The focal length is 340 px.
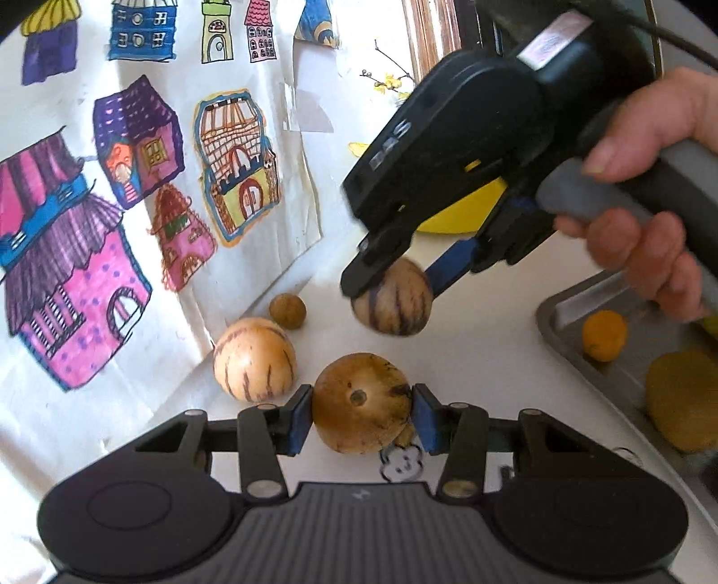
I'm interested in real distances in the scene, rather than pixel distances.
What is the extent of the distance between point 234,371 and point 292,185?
17.1cm

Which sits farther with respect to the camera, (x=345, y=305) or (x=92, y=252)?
(x=345, y=305)

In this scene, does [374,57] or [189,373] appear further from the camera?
[374,57]

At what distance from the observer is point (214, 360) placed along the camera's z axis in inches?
7.26

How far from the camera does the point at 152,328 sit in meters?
0.153

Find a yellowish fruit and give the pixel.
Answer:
(682, 399)

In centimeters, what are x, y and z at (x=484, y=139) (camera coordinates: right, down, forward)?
(3.6, -5.0, 8.3)

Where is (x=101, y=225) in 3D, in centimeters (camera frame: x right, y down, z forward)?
(-12.4, -4.0, 11.9)

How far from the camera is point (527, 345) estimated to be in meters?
0.211

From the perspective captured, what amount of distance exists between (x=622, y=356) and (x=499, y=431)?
17.3cm

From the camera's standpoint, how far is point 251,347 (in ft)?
0.583

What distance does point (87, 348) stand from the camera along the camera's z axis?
11.7 cm

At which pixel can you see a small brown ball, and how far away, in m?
(287,310), 0.247 m

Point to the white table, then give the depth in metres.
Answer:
(485,359), 0.208 metres

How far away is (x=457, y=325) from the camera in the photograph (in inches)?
9.41

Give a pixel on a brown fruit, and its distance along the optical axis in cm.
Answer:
(361,403), 12.2 cm

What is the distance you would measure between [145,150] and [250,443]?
6.16 inches

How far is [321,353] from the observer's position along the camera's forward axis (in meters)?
0.233

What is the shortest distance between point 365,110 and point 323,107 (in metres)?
0.102

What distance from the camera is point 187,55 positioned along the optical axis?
138mm

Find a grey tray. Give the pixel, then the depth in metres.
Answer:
(565,309), 0.222 metres
